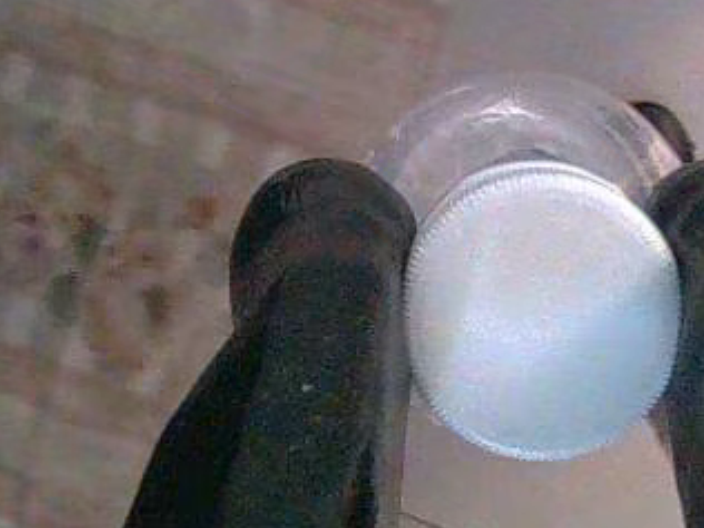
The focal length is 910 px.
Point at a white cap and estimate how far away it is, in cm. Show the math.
Position in the image: (544, 288)
Edge pixels: (542, 161), (542, 457)
Apparent span = 457 - 161 = 296 px
Real span ≈ 2.9 cm
Distance = focal length × real span / apparent span = 910 × 2.9 / 296 = 8.9 cm
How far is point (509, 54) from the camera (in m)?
0.633
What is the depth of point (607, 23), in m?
0.622
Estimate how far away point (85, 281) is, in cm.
68.3
